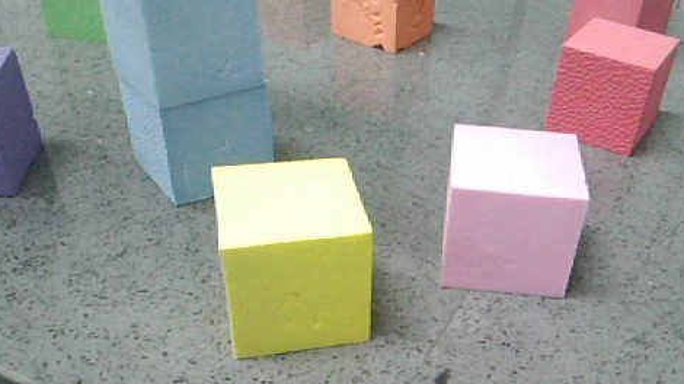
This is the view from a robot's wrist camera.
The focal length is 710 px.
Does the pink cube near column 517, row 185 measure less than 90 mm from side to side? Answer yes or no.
Yes.
